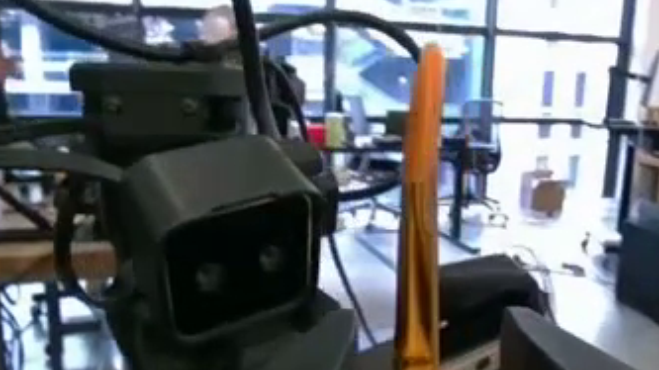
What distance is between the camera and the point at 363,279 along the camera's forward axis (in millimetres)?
3978

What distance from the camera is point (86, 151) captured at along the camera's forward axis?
0.24 m

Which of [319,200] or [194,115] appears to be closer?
[319,200]

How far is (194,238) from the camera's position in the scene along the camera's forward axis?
0.17 meters

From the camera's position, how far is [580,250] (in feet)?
14.70

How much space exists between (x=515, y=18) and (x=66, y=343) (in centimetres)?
401.0

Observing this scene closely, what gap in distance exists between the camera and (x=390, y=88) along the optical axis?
491.8 cm

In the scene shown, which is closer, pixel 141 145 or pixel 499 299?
pixel 499 299

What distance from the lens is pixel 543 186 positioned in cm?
525.7

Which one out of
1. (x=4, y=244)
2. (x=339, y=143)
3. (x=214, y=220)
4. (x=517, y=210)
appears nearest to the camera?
(x=214, y=220)

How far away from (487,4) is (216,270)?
5.28 m

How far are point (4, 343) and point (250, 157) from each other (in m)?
1.57

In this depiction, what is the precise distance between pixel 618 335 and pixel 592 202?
2.35 metres

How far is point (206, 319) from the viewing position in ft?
0.61

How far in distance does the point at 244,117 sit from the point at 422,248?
151mm

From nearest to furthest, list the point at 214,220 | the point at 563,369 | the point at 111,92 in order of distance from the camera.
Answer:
1. the point at 563,369
2. the point at 214,220
3. the point at 111,92

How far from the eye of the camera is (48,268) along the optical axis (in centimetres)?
148.8

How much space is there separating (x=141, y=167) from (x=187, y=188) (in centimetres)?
1.8

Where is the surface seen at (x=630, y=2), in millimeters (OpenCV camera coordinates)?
(2475, -1495, 5202)

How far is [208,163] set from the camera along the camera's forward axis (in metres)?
0.18

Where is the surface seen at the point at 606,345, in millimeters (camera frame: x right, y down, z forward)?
(1352, 779, 2992)

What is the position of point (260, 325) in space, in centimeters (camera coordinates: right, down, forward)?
(-2.0, 4.2, 19.3)

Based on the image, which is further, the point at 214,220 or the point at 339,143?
the point at 339,143
